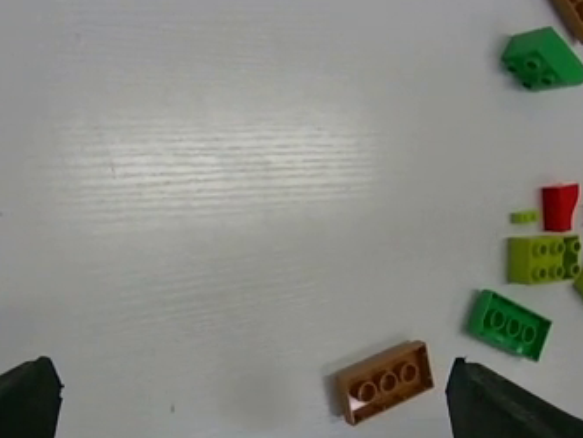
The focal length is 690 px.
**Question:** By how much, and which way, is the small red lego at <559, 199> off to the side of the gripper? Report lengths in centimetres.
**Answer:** Best guess: 19.9 centimetres to the right.

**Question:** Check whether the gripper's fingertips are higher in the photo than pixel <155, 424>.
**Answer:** Yes.

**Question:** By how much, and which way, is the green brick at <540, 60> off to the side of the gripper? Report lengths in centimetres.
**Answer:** Best guess: 17.1 centimetres to the right.

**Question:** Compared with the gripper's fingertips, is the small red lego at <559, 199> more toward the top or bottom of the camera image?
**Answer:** The small red lego at <559, 199> is nearer the top of the camera image than the gripper's fingertips.

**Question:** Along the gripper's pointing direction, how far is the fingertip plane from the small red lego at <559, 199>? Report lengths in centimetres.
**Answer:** 26.4 centimetres forward.

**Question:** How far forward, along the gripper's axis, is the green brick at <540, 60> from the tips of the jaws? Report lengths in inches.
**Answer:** 11.9 inches or so.

